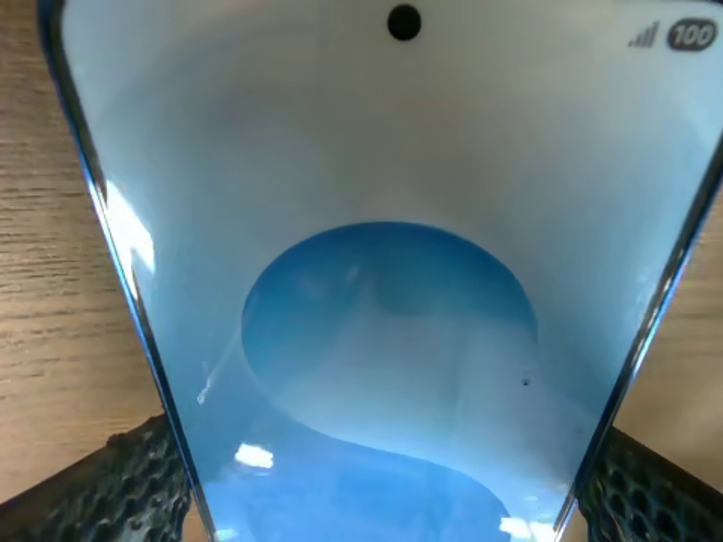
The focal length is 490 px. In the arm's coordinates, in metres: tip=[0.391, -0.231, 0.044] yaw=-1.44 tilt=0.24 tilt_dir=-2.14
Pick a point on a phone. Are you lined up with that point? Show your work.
Phone: pixel (393, 301)
Where the gripper would land: (389, 444)
Error right in the picture ≈ 0.000 m
Error up in the picture ≈ 0.038 m
Picture right, in the arm's axes = (cos(yaw), sin(yaw)) = (cos(-1.44), sin(-1.44)) = (0.130, -0.991)
Picture up, in the arm's axes = (-sin(yaw), cos(yaw)) = (0.991, 0.130)
Move = error right × picture right + error up × picture up = 0.000 × (0.130, -0.991) + 0.038 × (0.991, 0.130) = (0.038, 0.005) m
Goal = tip + move = (0.391, -0.231) + (0.038, 0.005) = (0.429, -0.226) m
Length of the move = √(0.038² + 0.005²) = 0.038 m
Lined up (within 0.02 m)? 0.038 ≥ 0.02, so no
